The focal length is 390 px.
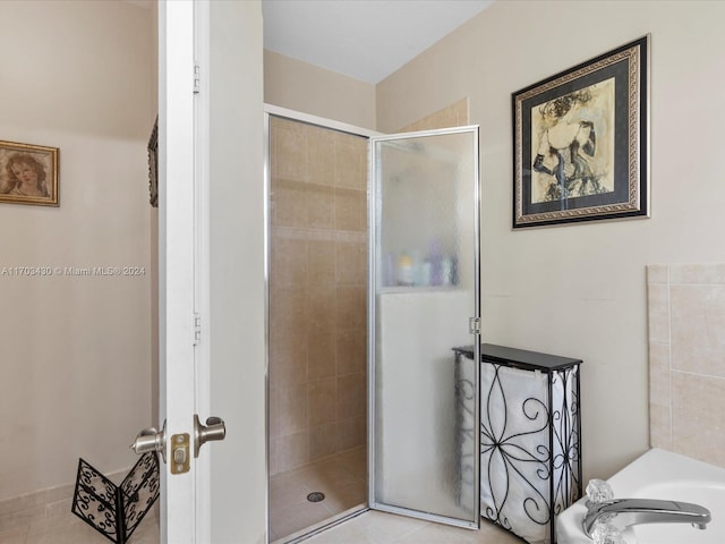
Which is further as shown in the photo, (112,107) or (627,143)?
(112,107)

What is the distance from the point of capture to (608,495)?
1066mm

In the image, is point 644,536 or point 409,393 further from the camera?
point 409,393

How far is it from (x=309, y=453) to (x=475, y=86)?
243 cm

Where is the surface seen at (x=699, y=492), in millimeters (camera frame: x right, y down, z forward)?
(1041, 681, 1195)

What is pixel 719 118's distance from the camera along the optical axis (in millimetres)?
1289

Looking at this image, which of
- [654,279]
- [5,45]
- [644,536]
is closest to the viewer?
[644,536]

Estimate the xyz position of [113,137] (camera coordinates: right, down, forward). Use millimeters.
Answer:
(-1366, -737, 2125)

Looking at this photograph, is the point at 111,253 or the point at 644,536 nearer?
the point at 644,536

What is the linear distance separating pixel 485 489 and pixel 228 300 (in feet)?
4.96

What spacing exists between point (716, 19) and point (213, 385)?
6.44 feet

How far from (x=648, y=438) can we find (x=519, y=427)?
46cm

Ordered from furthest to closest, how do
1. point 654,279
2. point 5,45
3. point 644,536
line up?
point 5,45 → point 654,279 → point 644,536

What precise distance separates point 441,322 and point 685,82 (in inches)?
50.6

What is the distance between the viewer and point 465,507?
5.89 ft

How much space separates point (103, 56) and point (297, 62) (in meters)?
1.09

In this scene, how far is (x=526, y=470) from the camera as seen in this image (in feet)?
5.39

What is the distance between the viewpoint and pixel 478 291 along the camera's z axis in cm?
178

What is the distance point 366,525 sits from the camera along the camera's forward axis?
183 centimetres

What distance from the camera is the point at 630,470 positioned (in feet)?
4.24

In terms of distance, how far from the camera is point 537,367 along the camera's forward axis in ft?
5.17

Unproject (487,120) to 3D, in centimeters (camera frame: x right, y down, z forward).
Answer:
(66, -80, 205)

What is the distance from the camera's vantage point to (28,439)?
1.92 meters
